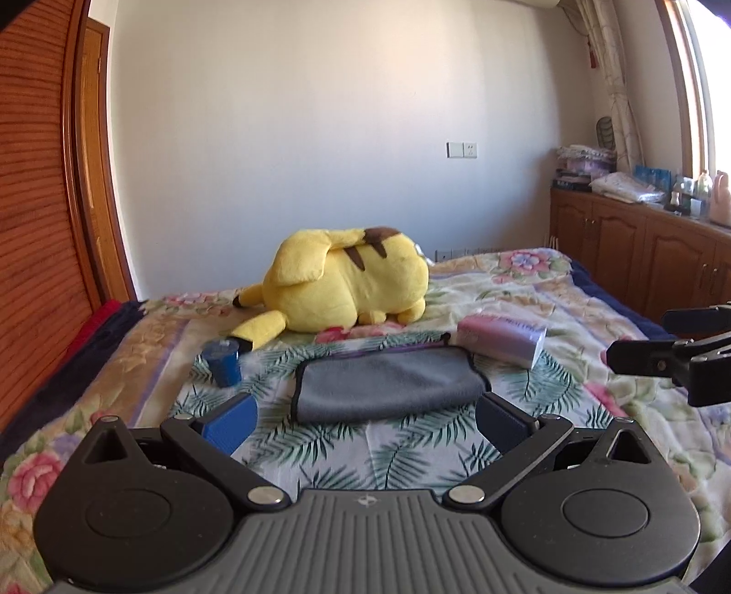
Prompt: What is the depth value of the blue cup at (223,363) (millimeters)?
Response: Looks like 518 millimeters.

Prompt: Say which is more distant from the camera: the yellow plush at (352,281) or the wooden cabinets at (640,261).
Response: Looks like the wooden cabinets.

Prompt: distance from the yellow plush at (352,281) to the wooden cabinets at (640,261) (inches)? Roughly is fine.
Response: ~50 inches

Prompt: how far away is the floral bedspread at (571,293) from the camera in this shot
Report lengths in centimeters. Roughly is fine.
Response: I'd estimate 85 centimeters.

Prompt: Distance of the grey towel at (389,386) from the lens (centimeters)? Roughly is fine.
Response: About 51 centimeters.

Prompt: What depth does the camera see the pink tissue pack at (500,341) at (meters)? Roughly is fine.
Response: 0.55 meters, roughly.

